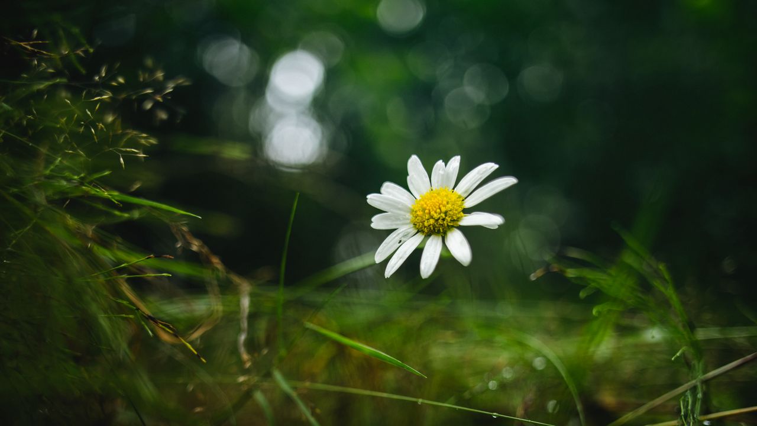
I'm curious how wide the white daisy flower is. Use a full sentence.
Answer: A grasp on the white daisy flower requires a jaw opening of about 0.041 meters.
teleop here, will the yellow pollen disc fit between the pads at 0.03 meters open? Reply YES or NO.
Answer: YES
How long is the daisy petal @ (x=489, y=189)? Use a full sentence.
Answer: Measured along its longest side, the daisy petal @ (x=489, y=189) is about 0.014 meters.
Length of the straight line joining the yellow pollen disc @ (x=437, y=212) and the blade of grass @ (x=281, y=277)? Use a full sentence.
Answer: The yellow pollen disc @ (x=437, y=212) and the blade of grass @ (x=281, y=277) sit about 0.043 meters from each other.
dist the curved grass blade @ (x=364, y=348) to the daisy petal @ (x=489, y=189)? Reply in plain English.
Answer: Straight-line distance, the curved grass blade @ (x=364, y=348) to the daisy petal @ (x=489, y=189): 0.049 meters.
